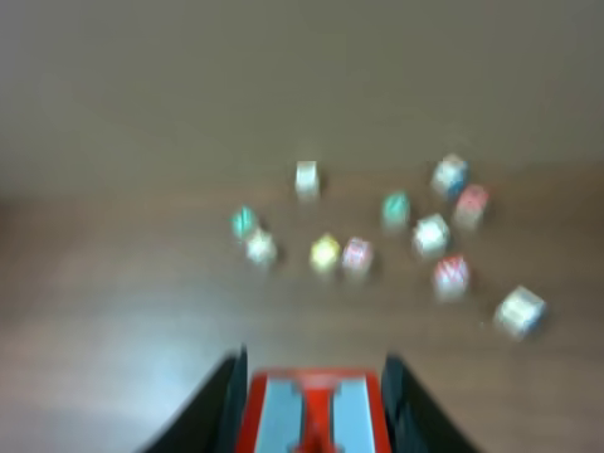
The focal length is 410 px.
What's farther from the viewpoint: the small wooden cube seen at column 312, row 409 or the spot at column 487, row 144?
the spot at column 487, row 144
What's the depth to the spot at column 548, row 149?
55.8 cm
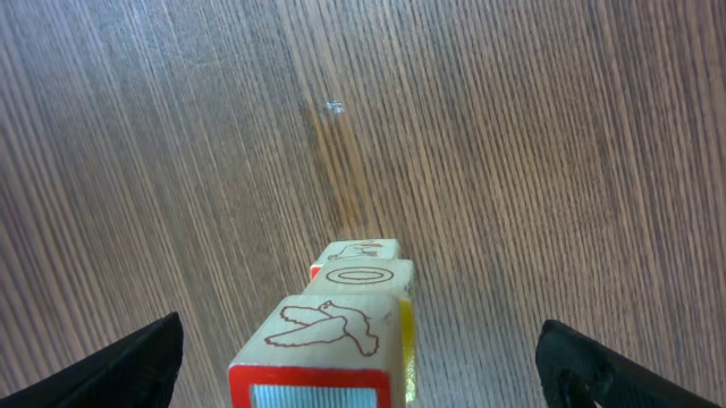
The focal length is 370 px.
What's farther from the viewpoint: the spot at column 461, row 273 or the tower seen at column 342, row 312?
the spot at column 461, row 273
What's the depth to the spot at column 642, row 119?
12.9 cm
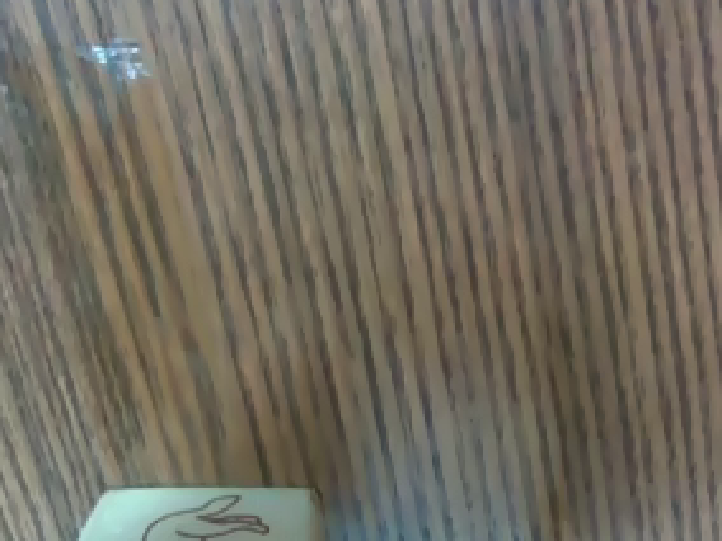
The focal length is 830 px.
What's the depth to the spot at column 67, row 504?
10.5 cm
